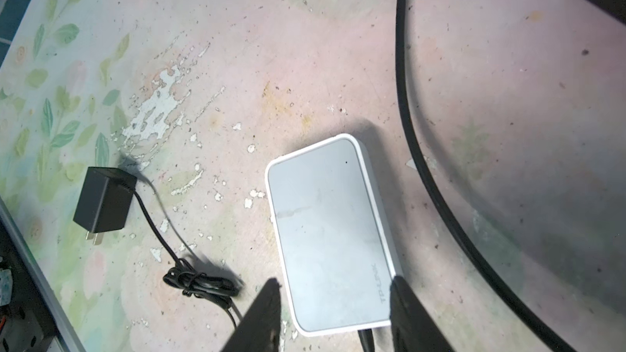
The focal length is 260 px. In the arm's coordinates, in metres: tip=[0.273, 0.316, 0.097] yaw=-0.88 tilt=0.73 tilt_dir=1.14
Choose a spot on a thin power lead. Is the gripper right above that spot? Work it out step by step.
Thin power lead: at (367, 340)
Going straight down, the gripper lands at: (367, 254)
Offset right in the picture ≈ -0.004 m
Offset up in the picture ≈ -0.047 m
Picture right, in the arm's axes = (cos(yaw), sin(yaw)) = (cos(-0.88), sin(-0.88)) = (0.637, -0.771)
Picture up, in the arm's axes = (-sin(yaw), cos(yaw)) = (0.771, 0.637)
Move = offset right × picture right + offset up × picture up = -0.004 × (0.637, -0.771) + (-0.047) × (0.771, 0.637) = (-0.039, -0.027) m
Goal = tip + move = (0.273, 0.316) + (-0.039, -0.027) = (0.234, 0.289) m
Distance to move = √((-0.039)² + (-0.027)²) = 0.047 m
Lined up (within 0.02 m)? 0.047 ≥ 0.02, so no
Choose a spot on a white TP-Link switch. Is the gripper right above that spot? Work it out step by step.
White TP-Link switch: at (327, 228)
Going straight down, the gripper lands at: (367, 254)
Offset right in the picture ≈ -0.025 m
Offset up in the picture ≈ 0.013 m
Picture right, in the arm's axes = (cos(yaw), sin(yaw)) = (cos(-0.88), sin(-0.88)) = (0.637, -0.771)
Picture up, in the arm's axes = (-sin(yaw), cos(yaw)) = (0.771, 0.637)
Move = offset right × picture right + offset up × picture up = -0.025 × (0.637, -0.771) + 0.013 × (0.771, 0.637) = (-0.006, 0.028) m
Goal = tip + move = (0.273, 0.316) + (-0.006, 0.028) = (0.267, 0.344) m
Distance to move = √((-0.006)² + 0.028²) = 0.029 m
Lined up (within 0.02 m)? 0.029 ≥ 0.02, so no
